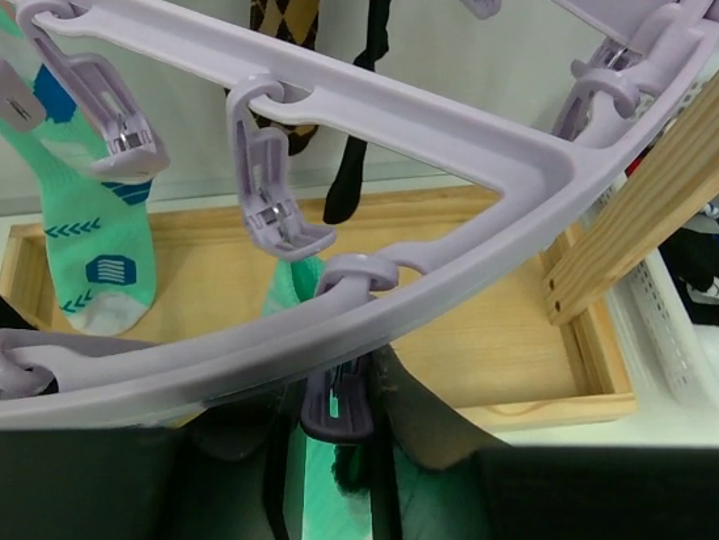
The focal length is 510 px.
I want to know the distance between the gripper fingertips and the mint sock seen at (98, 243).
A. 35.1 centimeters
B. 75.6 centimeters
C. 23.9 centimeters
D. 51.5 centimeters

A. 35.1 centimeters

